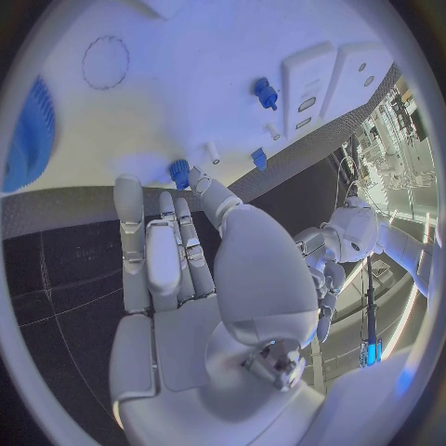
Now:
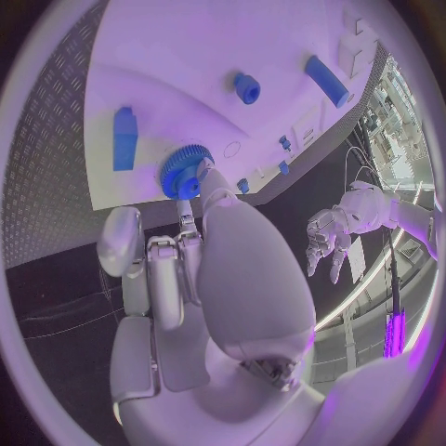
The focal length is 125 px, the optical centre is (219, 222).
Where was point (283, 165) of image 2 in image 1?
[259, 155]
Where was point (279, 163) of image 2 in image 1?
[253, 152]
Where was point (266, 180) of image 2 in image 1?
[231, 176]
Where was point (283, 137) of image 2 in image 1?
[263, 83]
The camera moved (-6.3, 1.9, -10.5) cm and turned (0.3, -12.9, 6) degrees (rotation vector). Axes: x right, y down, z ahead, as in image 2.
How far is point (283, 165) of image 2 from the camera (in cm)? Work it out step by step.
In image 1: (259, 155)
Lens distortion: too large to triangulate
Estimated depth ≈ 25.8 cm
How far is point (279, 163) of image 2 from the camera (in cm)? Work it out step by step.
In image 1: (253, 152)
Lens distortion: too large to triangulate
Estimated depth ≈ 26.5 cm
